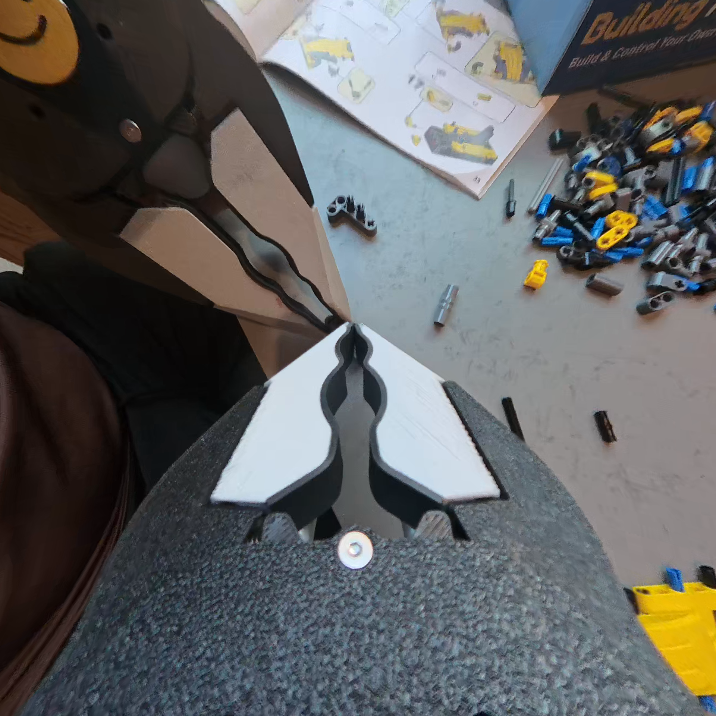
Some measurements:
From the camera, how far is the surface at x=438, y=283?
17.9 centimetres.
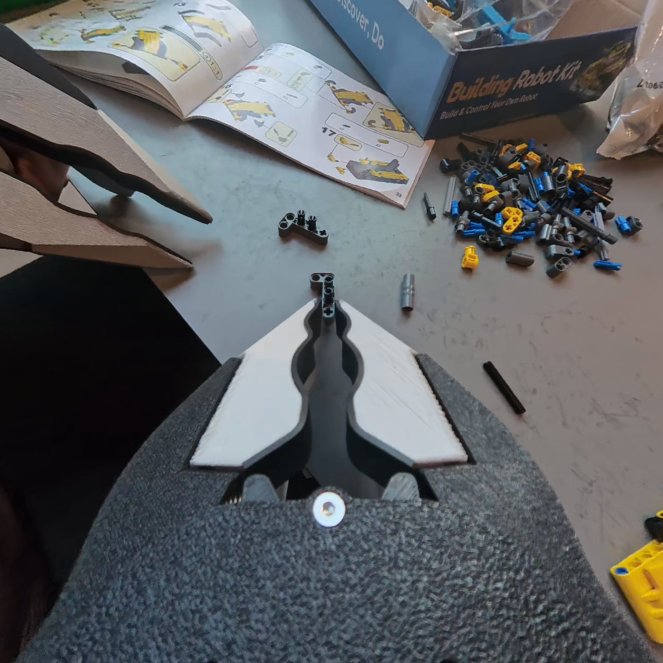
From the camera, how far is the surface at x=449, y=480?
6.1 centimetres.
